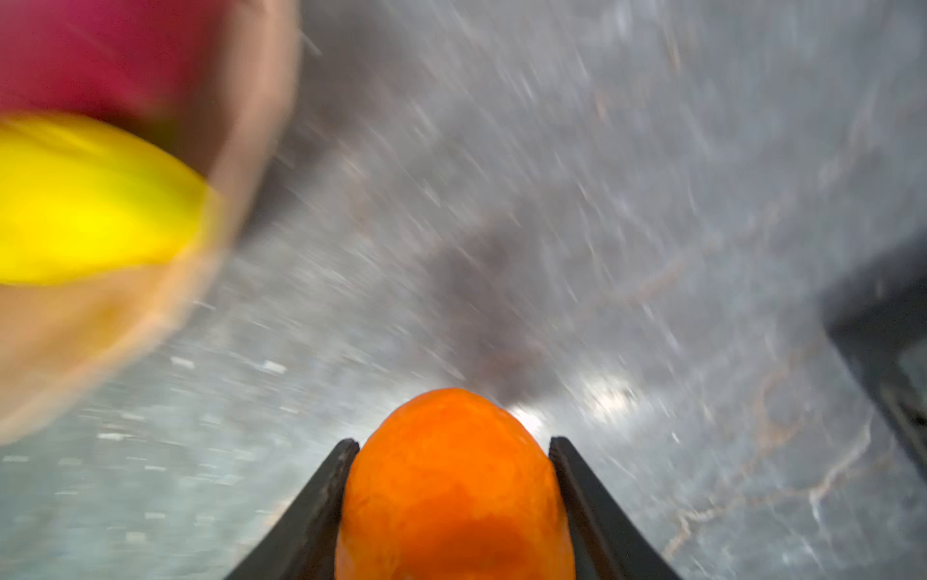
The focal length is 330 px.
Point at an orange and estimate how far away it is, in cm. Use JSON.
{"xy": [452, 510], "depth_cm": 6.4}
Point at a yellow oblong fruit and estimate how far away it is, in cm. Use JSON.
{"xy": [101, 202], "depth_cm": 9.5}
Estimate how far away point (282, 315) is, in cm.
15.7
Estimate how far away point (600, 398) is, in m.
0.14
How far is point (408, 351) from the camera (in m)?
0.15
